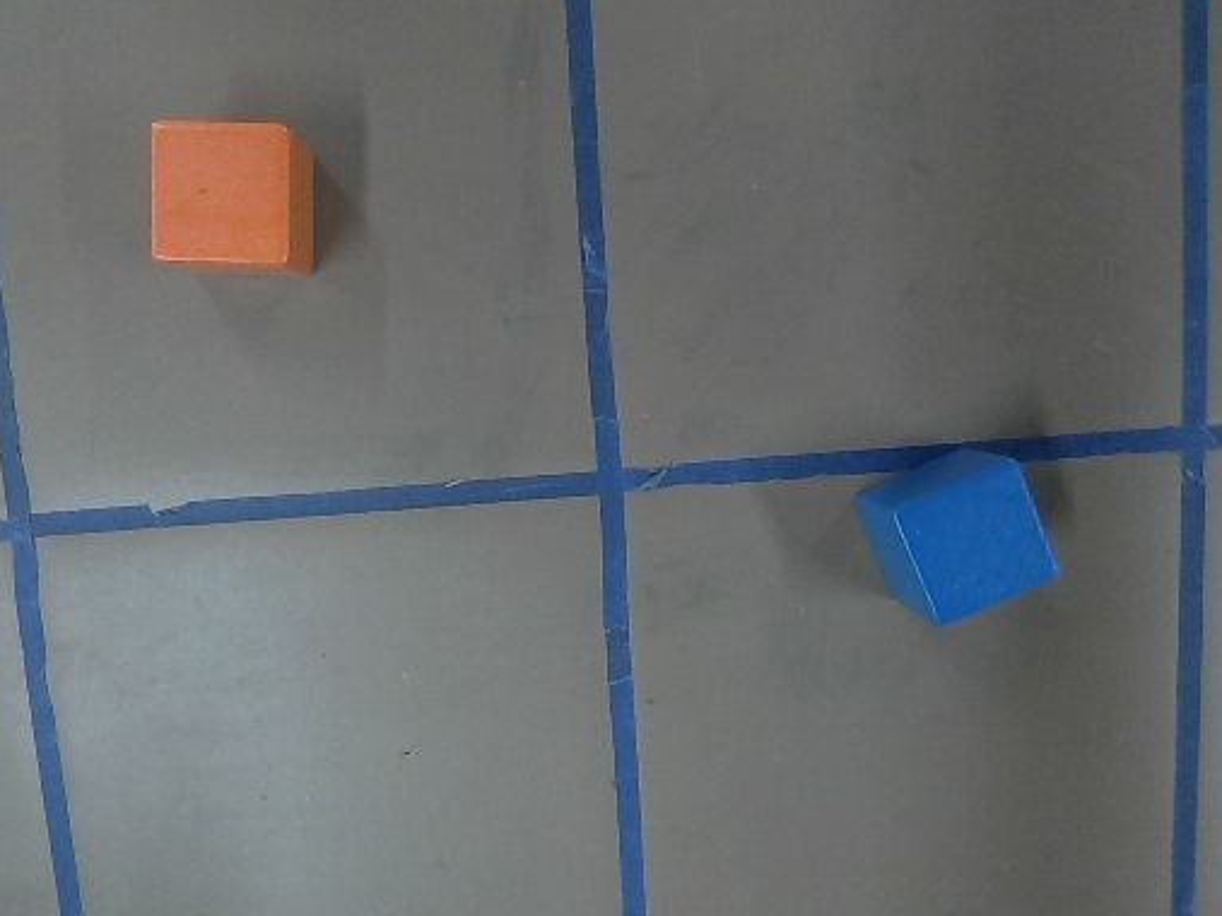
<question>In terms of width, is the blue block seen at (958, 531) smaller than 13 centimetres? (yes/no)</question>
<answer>Yes.</answer>
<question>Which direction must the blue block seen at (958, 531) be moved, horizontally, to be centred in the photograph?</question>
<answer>Left.</answer>
